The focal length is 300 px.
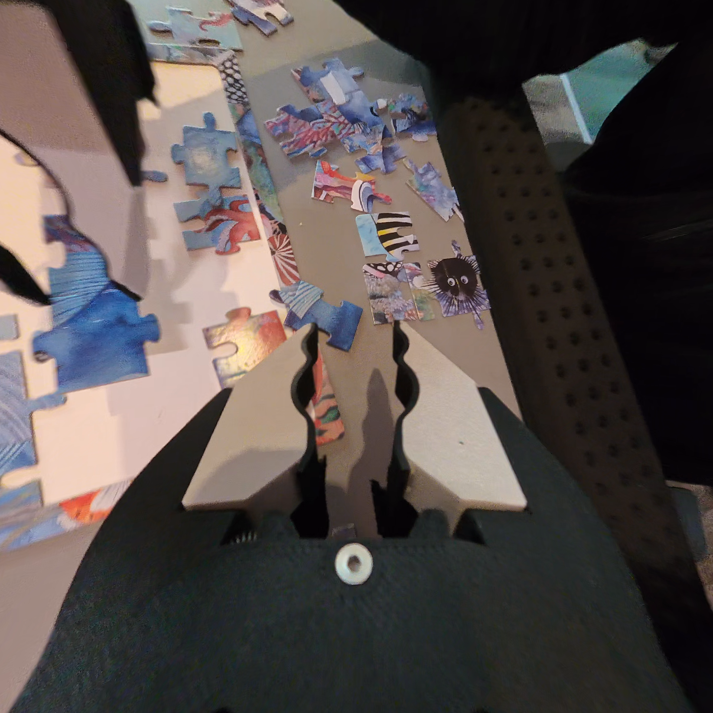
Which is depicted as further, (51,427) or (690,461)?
(690,461)

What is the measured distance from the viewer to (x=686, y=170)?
0.210m

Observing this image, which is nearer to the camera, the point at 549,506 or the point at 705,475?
the point at 549,506

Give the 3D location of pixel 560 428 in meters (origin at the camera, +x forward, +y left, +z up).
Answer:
(0.216, -0.147, -0.052)

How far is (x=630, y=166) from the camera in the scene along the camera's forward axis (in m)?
0.244

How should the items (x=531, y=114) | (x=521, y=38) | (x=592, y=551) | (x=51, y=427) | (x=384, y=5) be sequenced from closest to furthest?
(x=592, y=551)
(x=51, y=427)
(x=384, y=5)
(x=521, y=38)
(x=531, y=114)

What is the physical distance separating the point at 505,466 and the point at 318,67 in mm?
326

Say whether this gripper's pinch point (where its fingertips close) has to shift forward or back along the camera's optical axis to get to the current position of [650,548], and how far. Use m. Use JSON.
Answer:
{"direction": "forward", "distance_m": 0.059}

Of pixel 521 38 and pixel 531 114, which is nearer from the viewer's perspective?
pixel 521 38

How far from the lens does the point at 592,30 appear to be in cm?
22.7

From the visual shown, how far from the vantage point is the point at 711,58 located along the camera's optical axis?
0.196 metres

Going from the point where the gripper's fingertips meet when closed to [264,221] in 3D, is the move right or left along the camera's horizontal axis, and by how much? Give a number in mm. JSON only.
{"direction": "left", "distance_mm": 64}

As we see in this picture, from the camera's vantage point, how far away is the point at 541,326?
0.747 ft

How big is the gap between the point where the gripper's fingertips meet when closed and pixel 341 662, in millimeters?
125

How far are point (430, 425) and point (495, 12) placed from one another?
0.298 meters

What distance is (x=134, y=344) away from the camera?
14.5 cm

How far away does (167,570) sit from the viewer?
5.2 centimetres

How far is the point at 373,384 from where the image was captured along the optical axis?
205 millimetres

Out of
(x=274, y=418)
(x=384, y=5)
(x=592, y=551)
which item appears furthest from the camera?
(x=384, y=5)

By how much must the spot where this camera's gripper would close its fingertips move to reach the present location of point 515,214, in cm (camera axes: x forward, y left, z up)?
(9.3, -13.0, 10.1)

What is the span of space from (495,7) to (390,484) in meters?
0.331

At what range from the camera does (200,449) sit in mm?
73

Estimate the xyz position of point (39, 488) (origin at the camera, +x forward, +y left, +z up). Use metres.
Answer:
(0.148, 0.158, -0.065)

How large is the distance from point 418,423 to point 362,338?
0.134m

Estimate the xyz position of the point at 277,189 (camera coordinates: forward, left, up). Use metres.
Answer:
(0.216, 0.057, 0.121)

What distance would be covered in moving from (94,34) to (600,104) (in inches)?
97.48

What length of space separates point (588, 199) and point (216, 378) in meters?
0.338
